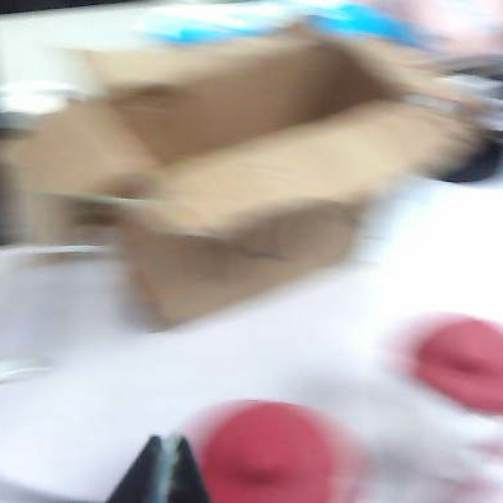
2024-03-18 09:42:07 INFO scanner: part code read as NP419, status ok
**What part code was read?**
Part code NP419

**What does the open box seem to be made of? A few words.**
Brown cardboard

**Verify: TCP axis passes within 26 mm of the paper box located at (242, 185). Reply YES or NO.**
NO

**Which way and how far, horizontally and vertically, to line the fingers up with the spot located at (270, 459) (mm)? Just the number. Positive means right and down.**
(24, 91)

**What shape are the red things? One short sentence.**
They look round.

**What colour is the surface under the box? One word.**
White

